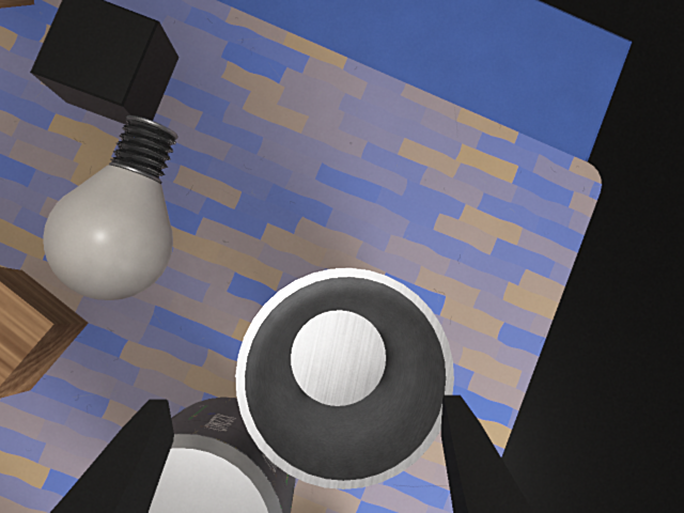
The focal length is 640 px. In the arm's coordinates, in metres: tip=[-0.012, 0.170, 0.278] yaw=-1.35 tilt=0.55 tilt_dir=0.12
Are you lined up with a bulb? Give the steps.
Bulb: pixel (115, 219)
Where the gripper would land: (316, 350)
Error right in the picture ≈ -0.087 m
Error up in the picture ≈ 0.060 m
Picture right, in the arm's axes = (cos(yaw), sin(yaw)) = (cos(-1.35), sin(-1.35)) = (0.219, -0.976)
Picture up, in the arm's axes = (-sin(yaw), cos(yaw)) = (0.976, 0.219)
Move = error right × picture right + error up × picture up = -0.087 × (0.219, -0.976) + 0.060 × (0.976, 0.219) = (0.040, 0.098) m
Target = tip + move = (-0.012, 0.170) + (0.040, 0.098) = (0.028, 0.268) m
Length of the move = √(0.040² + 0.098²) = 0.106 m
Lined up (within 0.02 m)? 0.106 ≥ 0.02, so no
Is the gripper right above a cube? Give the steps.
Cube: pixel (0, 331)
Where the gripper would land: (316, 350)
Error right in the picture ≈ -0.138 m
Error up in the picture ≈ 0.011 m
Picture right, in the arm's axes = (cos(yaw), sin(yaw)) = (cos(-1.35), sin(-1.35)) = (0.219, -0.976)
Picture up, in the arm's axes = (-sin(yaw), cos(yaw)) = (0.976, 0.219)
Move = error right × picture right + error up × picture up = -0.138 × (0.219, -0.976) + 0.011 × (0.976, 0.219) = (-0.019, 0.137) m
Target = tip + move = (-0.012, 0.170) + (-0.019, 0.137) = (-0.031, 0.307) m
Length of the move = √((-0.019)² + 0.137²) = 0.138 m
Lined up (within 0.02 m)? 0.138 ≥ 0.02, so no
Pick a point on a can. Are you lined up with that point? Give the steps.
Can: pixel (219, 466)
Where the gripper would land: (316, 350)
Error right in the picture ≈ -0.032 m
Error up in the picture ≈ -0.034 m
Picture right, in the arm's axes = (cos(yaw), sin(yaw)) = (cos(-1.35), sin(-1.35)) = (0.219, -0.976)
Picture up, in the arm's axes = (-sin(yaw), cos(yaw)) = (0.976, 0.219)
Move = error right × picture right + error up × picture up = -0.032 × (0.219, -0.976) + (-0.034) × (0.976, 0.219) = (-0.040, 0.024) m
Target = tip + move = (-0.012, 0.170) + (-0.040, 0.024) = (-0.052, 0.194) m
Length of the move = √((-0.040)² + 0.024²) = 0.047 m
Lined up (within 0.02 m)? 0.047 ≥ 0.02, so no
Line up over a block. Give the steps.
Block: pixel (106, 59)
Where the gripper would land: (316, 350)
Error right in the picture ≈ -0.096 m
Error up in the picture ≈ 0.136 m
Picture right, in the arm's axes = (cos(yaw), sin(yaw)) = (cos(-1.35), sin(-1.35)) = (0.219, -0.976)
Picture up, in the arm's axes = (-sin(yaw), cos(yaw)) = (0.976, 0.219)
Move = error right × picture right + error up × picture up = -0.096 × (0.219, -0.976) + 0.136 × (0.976, 0.219) = (0.112, 0.123) m
Target = tip + move = (-0.012, 0.170) + (0.112, 0.123) = (0.100, 0.293) m
Length of the move = √(0.112² + 0.123²) = 0.166 m
Lined up before the move (within 0.02 m)? 0.166 ≥ 0.02, so no
